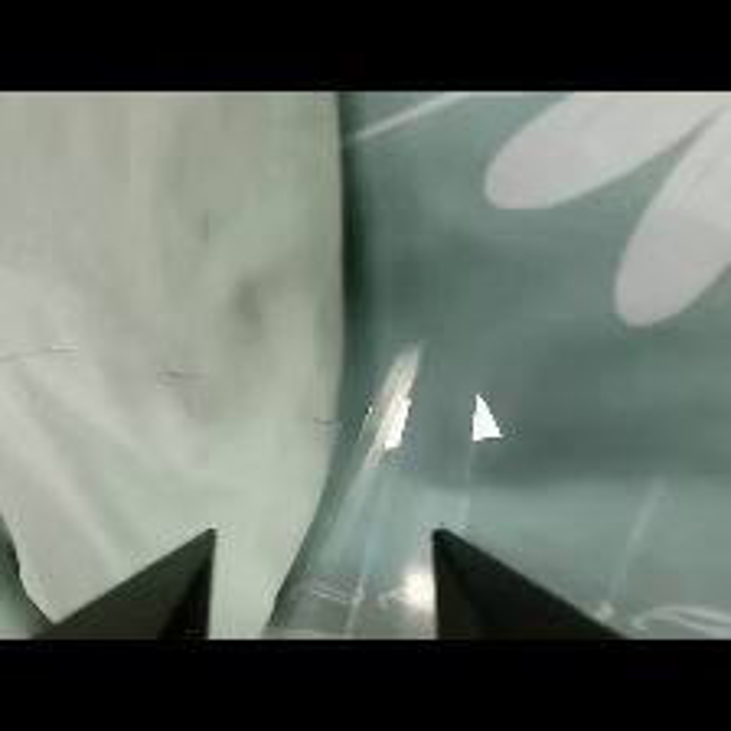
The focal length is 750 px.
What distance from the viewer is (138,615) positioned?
0.458 ft

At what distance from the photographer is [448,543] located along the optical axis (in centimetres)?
18.4

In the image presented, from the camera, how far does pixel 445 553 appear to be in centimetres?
18.2

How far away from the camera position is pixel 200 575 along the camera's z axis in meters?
0.174
